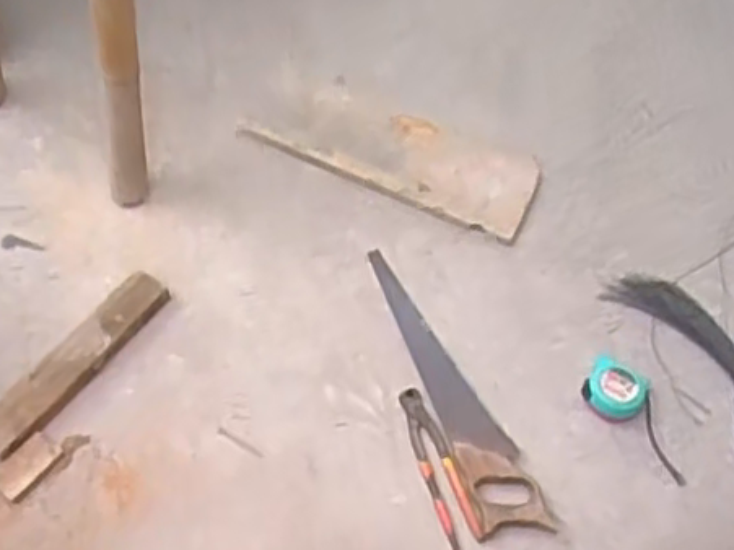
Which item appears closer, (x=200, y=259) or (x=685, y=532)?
(x=685, y=532)

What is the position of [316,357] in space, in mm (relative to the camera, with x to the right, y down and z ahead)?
(-71, 116, 1426)

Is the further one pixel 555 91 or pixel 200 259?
pixel 555 91

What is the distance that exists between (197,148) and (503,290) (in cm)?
52.3

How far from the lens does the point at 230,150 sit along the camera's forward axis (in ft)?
5.159

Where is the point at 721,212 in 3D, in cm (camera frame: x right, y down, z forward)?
(55.1, -9.7, 156.0)

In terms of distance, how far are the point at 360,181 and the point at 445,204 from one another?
13.4 centimetres

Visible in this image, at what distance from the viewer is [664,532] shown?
4.244 ft

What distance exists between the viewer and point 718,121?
1.647 metres

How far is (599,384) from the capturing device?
136.8cm

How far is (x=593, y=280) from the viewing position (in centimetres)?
149.0

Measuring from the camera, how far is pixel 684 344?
4.713ft

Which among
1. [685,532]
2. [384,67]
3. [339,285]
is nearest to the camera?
[685,532]

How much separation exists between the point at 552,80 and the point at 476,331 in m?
0.521

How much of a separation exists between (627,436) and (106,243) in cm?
79.9

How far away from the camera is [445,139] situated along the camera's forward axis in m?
1.612

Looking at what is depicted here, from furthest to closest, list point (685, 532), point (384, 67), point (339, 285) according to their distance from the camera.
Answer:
point (384, 67) > point (339, 285) > point (685, 532)

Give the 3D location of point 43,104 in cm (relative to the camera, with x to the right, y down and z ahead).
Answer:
(-51.4, -27.0, 160.7)

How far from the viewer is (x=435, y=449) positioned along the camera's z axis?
1.329m

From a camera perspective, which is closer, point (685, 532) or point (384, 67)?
point (685, 532)

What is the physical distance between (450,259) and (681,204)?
376 millimetres

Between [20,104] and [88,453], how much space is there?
1.967 feet

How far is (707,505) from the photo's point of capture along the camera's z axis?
4.310 ft
